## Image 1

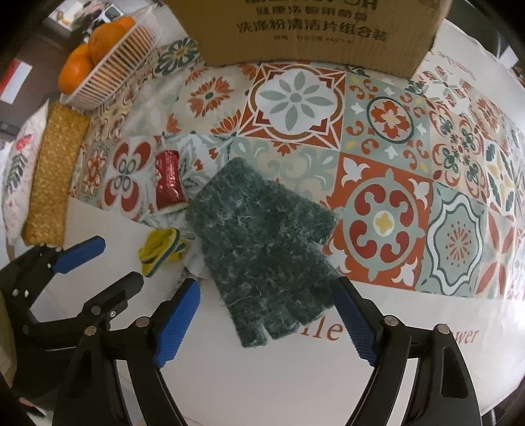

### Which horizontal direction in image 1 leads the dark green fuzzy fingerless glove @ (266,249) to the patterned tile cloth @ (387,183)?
right

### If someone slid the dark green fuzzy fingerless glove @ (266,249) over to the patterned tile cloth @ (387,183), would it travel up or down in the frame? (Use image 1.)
up

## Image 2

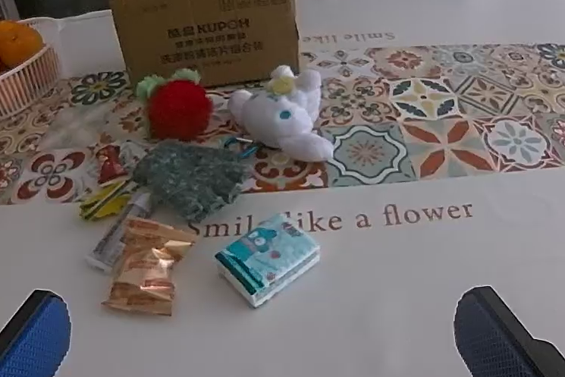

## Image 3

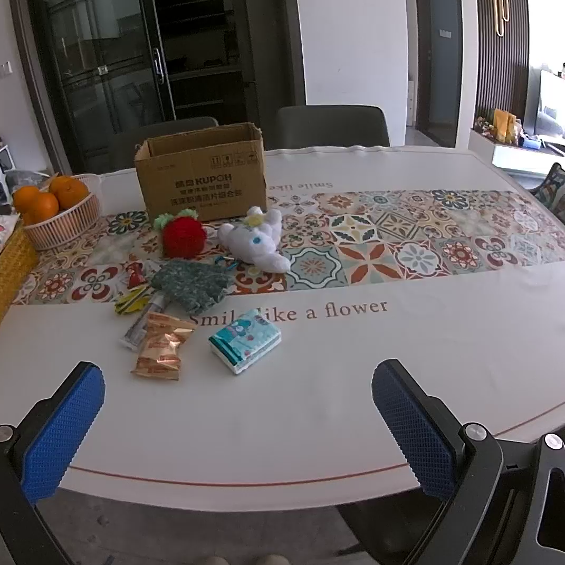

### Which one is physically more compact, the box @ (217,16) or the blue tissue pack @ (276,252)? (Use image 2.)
the blue tissue pack

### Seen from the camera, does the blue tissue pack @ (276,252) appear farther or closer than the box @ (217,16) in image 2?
closer

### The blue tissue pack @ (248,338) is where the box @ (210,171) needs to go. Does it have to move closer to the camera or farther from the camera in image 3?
closer

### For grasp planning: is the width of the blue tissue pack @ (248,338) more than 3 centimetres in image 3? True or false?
true

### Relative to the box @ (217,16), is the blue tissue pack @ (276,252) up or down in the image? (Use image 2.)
down

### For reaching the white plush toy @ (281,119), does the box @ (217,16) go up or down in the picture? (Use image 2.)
down

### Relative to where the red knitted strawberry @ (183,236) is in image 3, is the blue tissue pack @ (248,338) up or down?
down

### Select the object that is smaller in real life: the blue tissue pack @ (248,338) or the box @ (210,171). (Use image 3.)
the blue tissue pack

